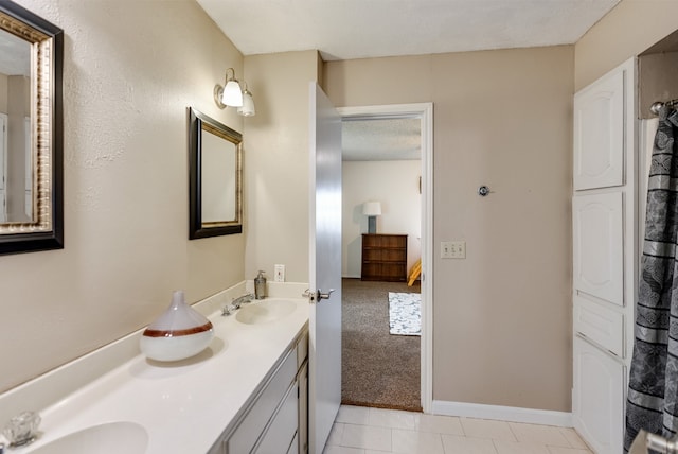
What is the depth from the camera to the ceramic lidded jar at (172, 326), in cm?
116.6
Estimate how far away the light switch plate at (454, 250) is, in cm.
216.4
